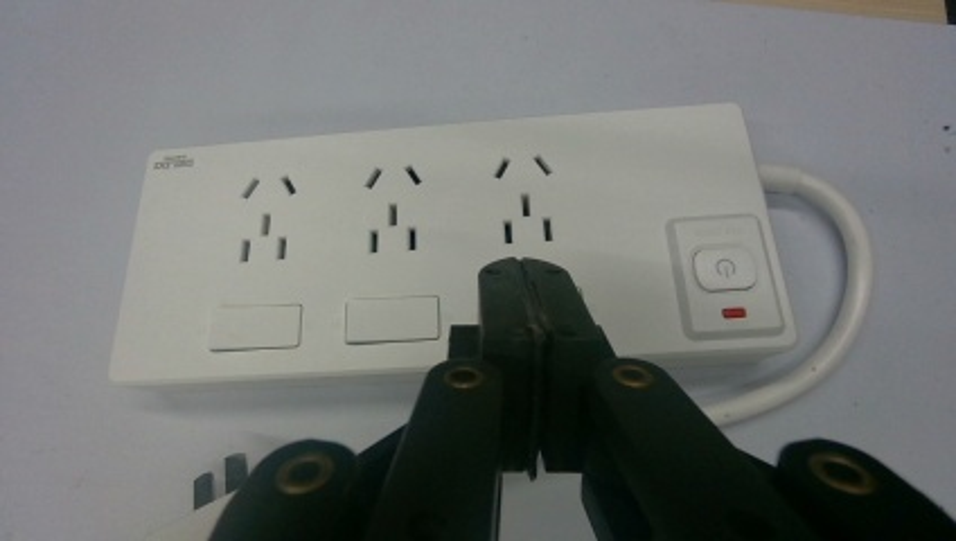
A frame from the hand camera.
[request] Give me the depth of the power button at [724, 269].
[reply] About 14.8 cm
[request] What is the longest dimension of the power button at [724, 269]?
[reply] About 1.8 cm
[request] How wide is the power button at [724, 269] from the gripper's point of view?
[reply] About 1.3 cm
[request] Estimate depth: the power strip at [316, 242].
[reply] About 16.3 cm
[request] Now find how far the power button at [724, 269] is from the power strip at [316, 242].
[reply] About 12.9 cm
